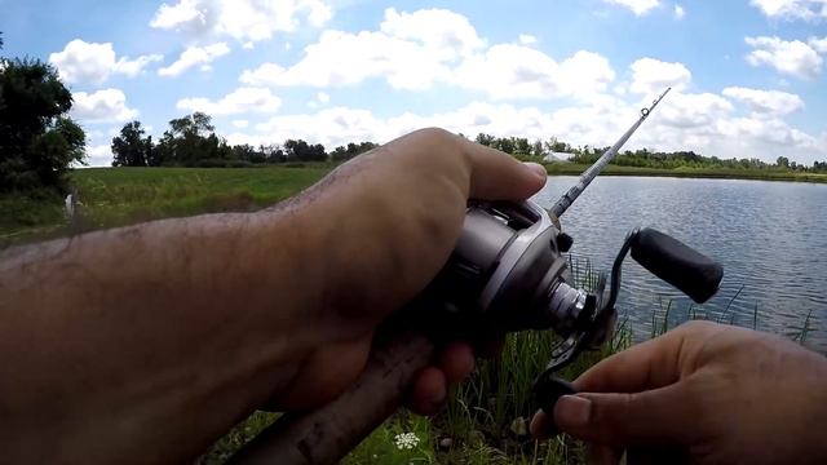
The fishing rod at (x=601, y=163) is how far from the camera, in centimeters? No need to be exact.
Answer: ~435 centimetres
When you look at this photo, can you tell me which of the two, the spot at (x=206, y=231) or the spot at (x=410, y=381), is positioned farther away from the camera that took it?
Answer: The spot at (x=410, y=381)
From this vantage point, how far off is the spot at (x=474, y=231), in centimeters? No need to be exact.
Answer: ~354 centimetres
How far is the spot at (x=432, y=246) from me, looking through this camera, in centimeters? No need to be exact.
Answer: ~346 centimetres
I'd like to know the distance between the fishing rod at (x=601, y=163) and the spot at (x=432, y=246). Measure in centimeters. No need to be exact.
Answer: ~116 centimetres
